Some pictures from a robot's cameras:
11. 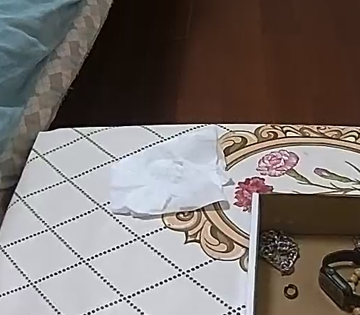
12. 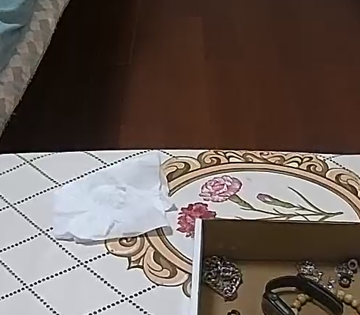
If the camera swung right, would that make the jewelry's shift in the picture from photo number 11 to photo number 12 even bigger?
yes

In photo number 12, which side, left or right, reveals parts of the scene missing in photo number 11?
right

